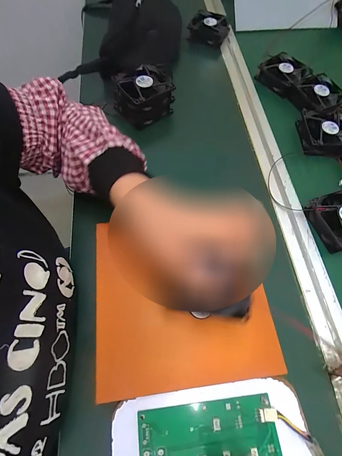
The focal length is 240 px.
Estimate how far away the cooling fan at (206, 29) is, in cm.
55.4
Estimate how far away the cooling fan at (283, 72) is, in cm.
49.0
